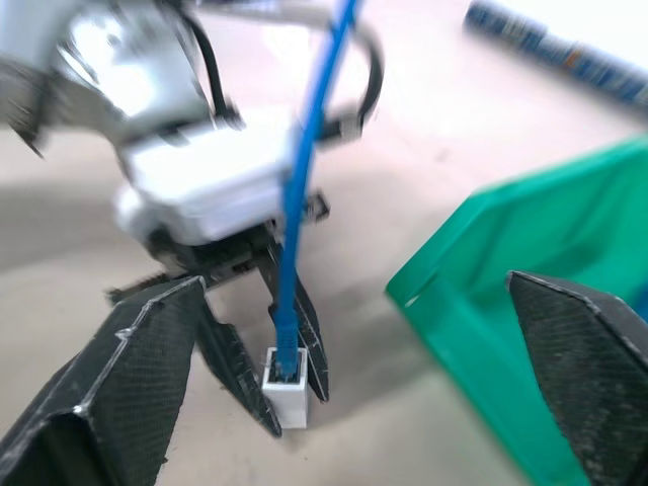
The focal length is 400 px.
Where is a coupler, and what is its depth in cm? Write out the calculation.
Position in the image: (285, 394)
Edges: (261, 388), (306, 388)
Size in pixels = 306 - 261 = 45 px
Actual size ≈ 1.7 cm
Depth = focal length × actual size / size in pixels = 400 × 1.7 / 45 = 15.1 cm
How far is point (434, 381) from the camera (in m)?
0.20
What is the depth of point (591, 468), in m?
0.07
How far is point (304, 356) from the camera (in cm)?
15.7
